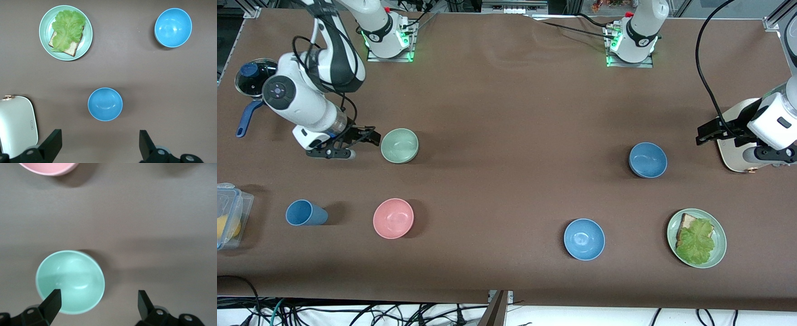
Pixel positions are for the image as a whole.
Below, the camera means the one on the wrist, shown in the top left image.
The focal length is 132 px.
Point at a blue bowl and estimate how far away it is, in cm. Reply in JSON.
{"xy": [105, 104], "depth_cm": 55.0}
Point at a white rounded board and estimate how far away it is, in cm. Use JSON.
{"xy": [16, 122], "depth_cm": 44.5}
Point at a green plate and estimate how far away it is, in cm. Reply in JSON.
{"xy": [86, 39], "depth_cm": 50.9}
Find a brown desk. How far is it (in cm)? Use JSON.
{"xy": [142, 68], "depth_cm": 53.8}
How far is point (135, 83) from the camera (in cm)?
54.7
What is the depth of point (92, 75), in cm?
54.0
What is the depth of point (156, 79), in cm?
54.6
